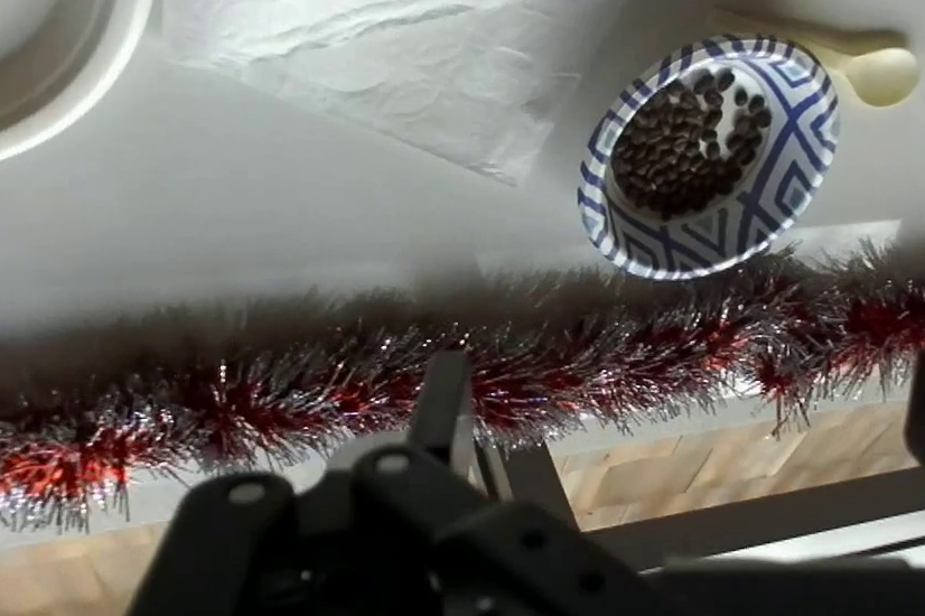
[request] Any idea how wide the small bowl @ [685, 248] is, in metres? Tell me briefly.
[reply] Looks like 0.145 m.
